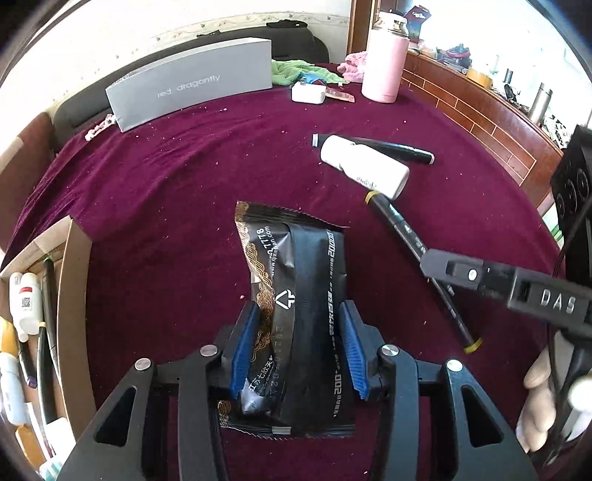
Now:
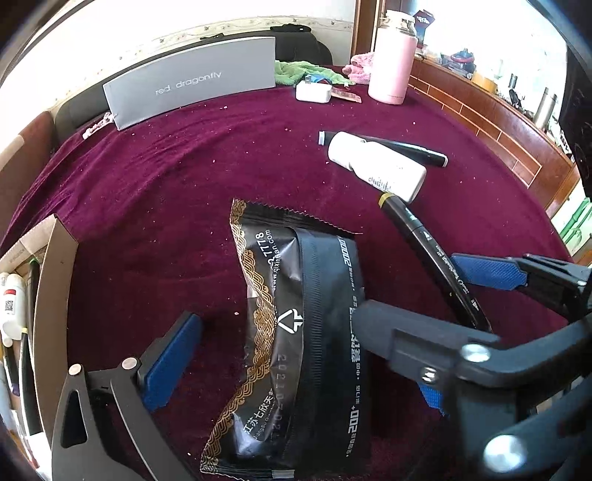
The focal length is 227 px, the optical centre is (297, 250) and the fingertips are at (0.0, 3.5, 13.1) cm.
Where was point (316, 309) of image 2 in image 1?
[305, 290]
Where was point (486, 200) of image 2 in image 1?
[472, 195]
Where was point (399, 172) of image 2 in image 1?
[384, 172]
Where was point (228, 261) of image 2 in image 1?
[233, 252]
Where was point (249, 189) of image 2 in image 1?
[250, 189]
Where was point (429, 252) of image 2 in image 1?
[409, 243]
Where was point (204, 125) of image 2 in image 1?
[205, 128]
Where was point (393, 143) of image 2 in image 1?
[382, 143]
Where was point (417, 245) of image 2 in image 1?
[398, 237]
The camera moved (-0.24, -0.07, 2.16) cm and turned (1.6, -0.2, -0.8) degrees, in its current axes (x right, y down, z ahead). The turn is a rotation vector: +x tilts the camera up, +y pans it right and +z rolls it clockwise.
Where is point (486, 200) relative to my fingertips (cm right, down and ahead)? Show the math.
Same point in image 1: (472, 195)
Lens distortion: too large to triangulate
Estimated depth: about 17.6 cm
Right of the camera: about 20.3 cm
Down from the camera: about -5.3 cm
From the fingertips = (right, down, depth) - fingertips = (20.3, -5.3, 17.6) - (0.0, 3.5, 13.1) = (20.3, -8.8, 4.5) cm
Would closing now pinch that exact spot? no
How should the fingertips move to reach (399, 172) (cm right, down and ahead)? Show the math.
Same point in image 1: (384, 172)
Lens distortion: too large to triangulate
Estimated depth: about 13.6 cm
Right of the camera: about 6.9 cm
Down from the camera: about -5.3 cm
From the fingertips = (right, down, depth) - fingertips = (6.9, -5.3, 13.6) - (0.0, 3.5, 13.1) = (6.9, -8.8, 0.5) cm
Would closing now pinch that exact spot? no
